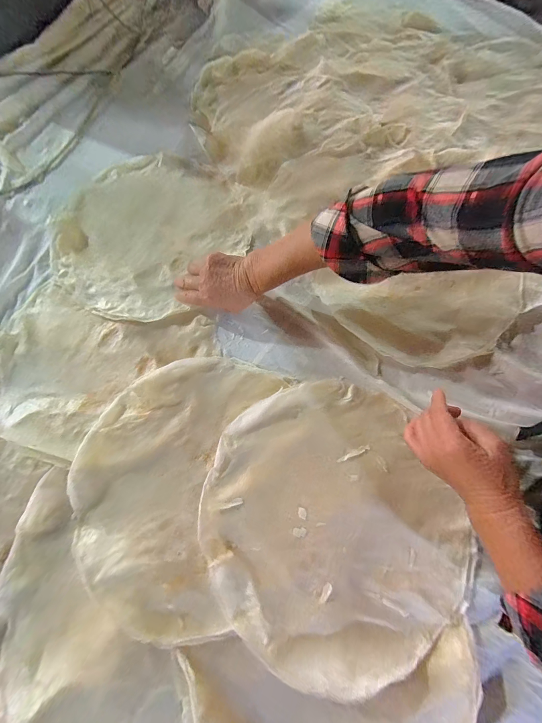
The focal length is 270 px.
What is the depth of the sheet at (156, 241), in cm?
48.4
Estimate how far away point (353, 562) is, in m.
0.33
